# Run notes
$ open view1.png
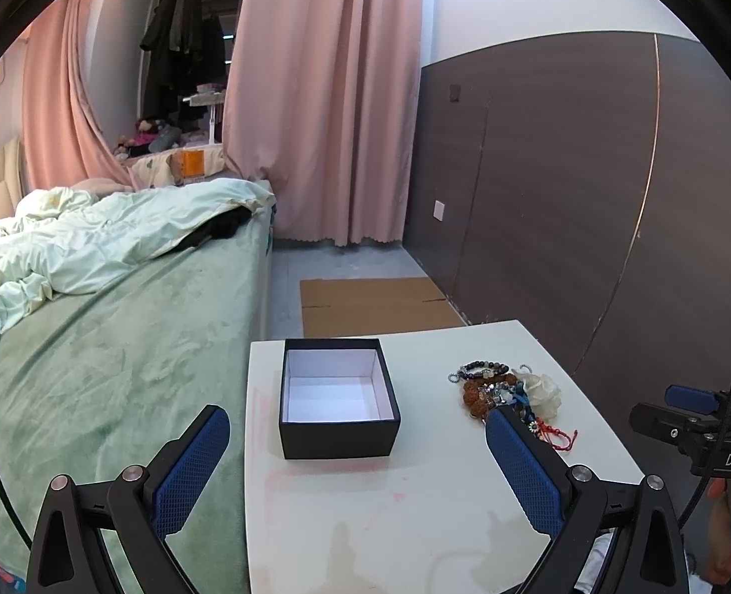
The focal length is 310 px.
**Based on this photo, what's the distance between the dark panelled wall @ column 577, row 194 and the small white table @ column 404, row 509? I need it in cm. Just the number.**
87.0

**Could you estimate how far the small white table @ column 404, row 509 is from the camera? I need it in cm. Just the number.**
22.5

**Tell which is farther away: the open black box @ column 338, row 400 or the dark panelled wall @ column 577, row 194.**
dark panelled wall

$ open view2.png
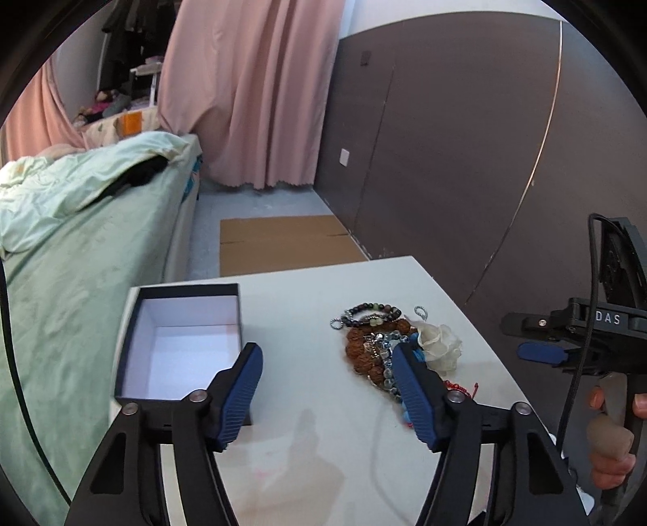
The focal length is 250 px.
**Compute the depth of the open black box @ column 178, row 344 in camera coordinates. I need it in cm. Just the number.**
22.0

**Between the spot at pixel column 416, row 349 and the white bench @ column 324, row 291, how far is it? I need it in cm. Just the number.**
14.3

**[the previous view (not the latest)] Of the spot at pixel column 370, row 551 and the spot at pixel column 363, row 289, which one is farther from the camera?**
spot at pixel column 363, row 289

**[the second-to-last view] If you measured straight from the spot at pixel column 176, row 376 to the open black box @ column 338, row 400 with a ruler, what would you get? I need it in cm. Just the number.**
21.2

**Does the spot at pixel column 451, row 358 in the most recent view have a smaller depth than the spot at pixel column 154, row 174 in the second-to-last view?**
yes

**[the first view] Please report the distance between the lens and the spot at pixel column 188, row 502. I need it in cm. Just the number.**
6.3

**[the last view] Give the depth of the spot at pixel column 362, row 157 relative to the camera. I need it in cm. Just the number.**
113.6

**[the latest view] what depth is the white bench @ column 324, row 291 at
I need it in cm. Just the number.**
32.3

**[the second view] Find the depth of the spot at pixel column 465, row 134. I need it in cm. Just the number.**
58.2

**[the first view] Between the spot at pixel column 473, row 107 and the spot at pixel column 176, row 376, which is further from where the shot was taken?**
spot at pixel column 473, row 107

